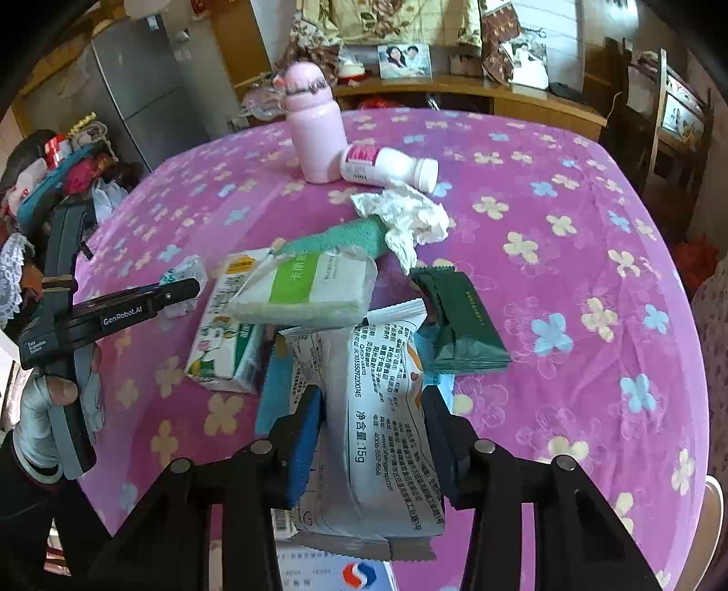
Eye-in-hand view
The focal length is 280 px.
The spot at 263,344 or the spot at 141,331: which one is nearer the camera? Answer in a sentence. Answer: Of the two, the spot at 263,344 and the spot at 141,331, the one nearest the camera is the spot at 263,344.
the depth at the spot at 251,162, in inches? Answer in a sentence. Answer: In camera coordinates, the spot at 251,162 has a depth of 17.7 in.
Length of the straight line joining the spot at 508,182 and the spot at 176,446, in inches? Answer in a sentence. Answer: The straight-line distance between the spot at 508,182 and the spot at 176,446 is 17.6 in.
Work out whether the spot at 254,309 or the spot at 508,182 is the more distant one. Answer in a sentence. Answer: Given the spot at 254,309 and the spot at 508,182, the farther one from the lens is the spot at 508,182.
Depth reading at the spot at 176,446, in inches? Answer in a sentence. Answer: From the lens, the spot at 176,446 is about 6.9 in away.
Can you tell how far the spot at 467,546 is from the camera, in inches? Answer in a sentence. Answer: The spot at 467,546 is at a depth of 4.6 in.
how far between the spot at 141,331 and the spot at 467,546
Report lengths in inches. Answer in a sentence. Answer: The estimated distance from the spot at 467,546 to the spot at 141,331 is 14.7 in.
